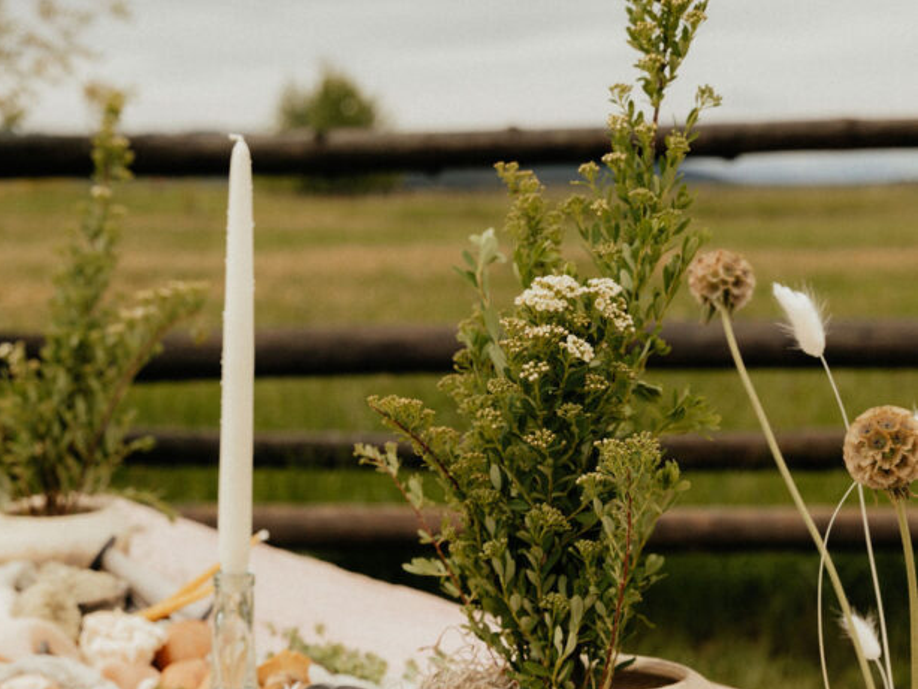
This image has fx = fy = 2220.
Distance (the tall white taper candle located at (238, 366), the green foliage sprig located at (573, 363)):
198 millimetres
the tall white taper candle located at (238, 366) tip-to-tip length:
237 millimetres
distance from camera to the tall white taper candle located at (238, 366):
1218 millimetres
